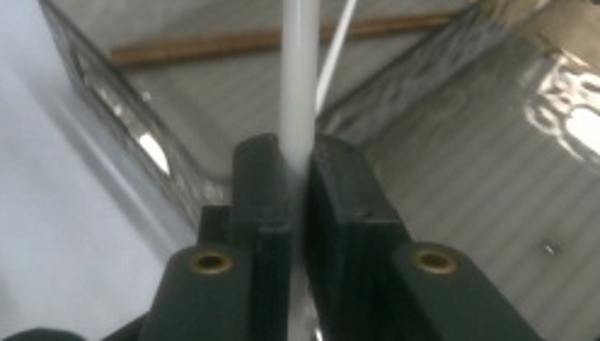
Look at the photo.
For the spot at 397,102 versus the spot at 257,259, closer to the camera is the spot at 257,259.
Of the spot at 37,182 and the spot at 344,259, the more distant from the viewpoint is the spot at 37,182.
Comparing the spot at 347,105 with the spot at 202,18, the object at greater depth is the spot at 202,18.
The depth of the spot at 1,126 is 279 mm.
